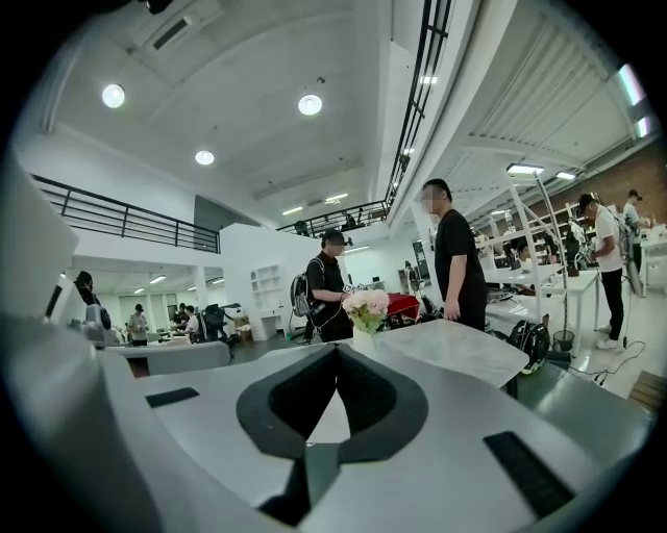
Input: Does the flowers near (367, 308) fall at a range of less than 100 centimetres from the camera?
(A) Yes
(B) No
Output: (A) Yes
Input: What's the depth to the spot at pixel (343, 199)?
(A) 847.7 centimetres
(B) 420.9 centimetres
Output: (A) 847.7 centimetres
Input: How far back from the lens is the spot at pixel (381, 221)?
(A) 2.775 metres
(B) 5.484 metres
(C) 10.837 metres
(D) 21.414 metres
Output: (B) 5.484 metres
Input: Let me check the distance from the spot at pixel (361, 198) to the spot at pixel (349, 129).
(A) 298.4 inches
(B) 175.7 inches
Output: (B) 175.7 inches
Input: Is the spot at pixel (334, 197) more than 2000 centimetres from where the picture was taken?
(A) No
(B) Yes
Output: (A) No
